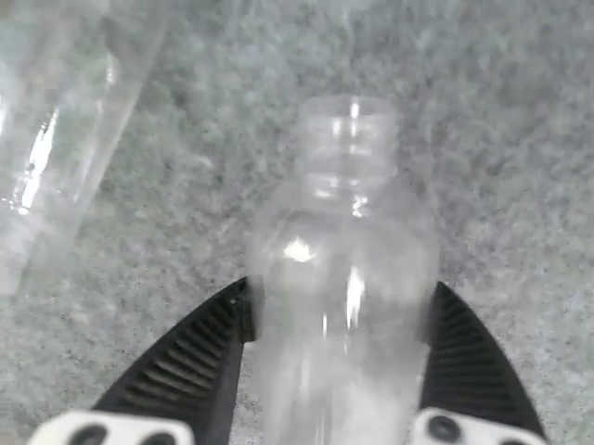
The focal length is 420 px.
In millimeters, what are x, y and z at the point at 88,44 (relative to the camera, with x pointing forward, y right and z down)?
(118, -61, -50)

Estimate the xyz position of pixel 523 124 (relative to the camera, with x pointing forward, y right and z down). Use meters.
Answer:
(0.126, 0.065, -0.030)

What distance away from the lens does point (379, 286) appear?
5.14 inches

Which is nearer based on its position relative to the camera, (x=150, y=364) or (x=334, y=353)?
(x=150, y=364)

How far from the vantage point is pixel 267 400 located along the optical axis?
0.156 m

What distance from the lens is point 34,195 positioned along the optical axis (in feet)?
0.444

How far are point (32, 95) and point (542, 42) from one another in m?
0.147

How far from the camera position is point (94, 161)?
0.429 feet

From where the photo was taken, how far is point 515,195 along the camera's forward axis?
0.442 ft

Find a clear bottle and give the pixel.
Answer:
[343,233]

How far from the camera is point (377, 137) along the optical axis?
0.120 m

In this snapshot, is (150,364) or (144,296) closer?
(150,364)

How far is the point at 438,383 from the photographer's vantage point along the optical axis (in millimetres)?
89

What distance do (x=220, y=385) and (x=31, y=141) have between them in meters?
0.097

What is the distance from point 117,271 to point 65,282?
0.064 feet

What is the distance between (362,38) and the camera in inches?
4.59

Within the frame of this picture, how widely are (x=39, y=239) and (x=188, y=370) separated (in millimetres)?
84
